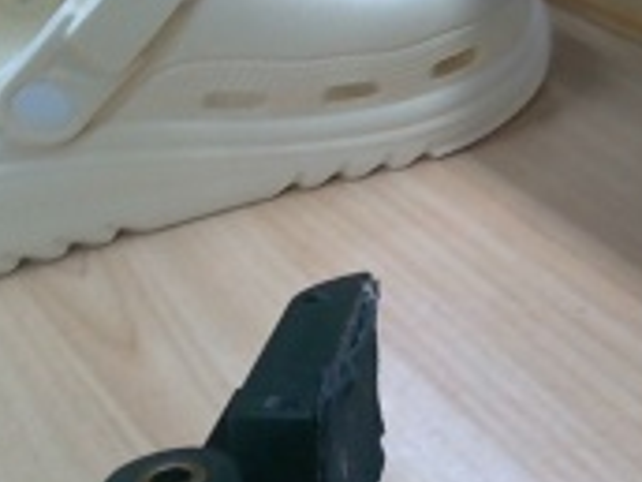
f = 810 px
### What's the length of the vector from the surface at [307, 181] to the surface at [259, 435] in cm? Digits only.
21.4

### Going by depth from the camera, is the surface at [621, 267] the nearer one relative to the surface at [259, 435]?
no

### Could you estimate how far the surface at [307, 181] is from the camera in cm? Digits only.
28.3

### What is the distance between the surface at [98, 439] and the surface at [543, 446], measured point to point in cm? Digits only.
11.9

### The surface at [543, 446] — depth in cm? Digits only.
19.9

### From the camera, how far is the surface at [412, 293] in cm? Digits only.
24.5

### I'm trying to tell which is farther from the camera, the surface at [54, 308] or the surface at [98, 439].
surface at [54, 308]

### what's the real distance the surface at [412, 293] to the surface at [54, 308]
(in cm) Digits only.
11.2

